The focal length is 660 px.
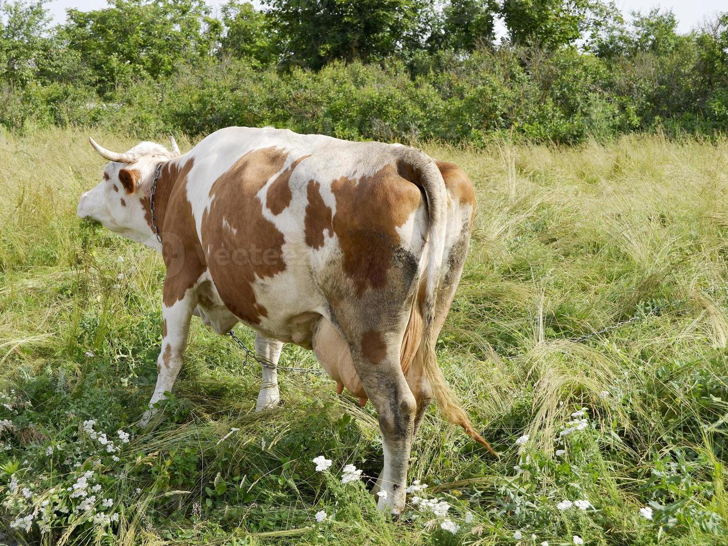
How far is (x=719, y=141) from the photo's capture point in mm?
9138

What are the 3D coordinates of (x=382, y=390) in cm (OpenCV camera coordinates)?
(8, 50, 279)

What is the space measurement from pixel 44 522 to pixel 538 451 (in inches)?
87.2

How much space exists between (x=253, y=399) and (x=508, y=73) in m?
10.8

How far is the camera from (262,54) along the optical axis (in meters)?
26.5

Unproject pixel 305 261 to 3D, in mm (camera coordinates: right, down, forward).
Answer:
(-256, -52, 2860)

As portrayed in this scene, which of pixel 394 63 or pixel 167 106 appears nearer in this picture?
pixel 167 106

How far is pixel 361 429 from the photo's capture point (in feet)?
11.2

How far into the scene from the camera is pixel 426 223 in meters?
2.66

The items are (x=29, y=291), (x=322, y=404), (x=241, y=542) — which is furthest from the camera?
(x=29, y=291)

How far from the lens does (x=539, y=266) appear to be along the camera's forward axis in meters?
5.39

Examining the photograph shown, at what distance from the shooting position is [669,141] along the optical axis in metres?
10.2

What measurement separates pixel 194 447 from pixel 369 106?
32.6 ft

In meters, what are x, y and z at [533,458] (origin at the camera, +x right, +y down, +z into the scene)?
(0.72, 0.78, 2.79)

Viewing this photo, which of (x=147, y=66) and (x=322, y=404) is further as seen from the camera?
(x=147, y=66)

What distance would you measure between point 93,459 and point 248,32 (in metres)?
30.3

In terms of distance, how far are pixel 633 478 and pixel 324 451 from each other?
146 cm

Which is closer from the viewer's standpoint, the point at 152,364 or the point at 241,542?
the point at 241,542

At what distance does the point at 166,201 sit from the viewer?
13.8 feet

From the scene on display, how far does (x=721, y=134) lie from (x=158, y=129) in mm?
9881

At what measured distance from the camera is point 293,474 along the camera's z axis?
3.13 meters

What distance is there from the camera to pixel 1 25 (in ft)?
67.9

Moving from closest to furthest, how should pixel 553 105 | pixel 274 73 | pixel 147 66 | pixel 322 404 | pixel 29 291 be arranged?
1. pixel 322 404
2. pixel 29 291
3. pixel 553 105
4. pixel 274 73
5. pixel 147 66
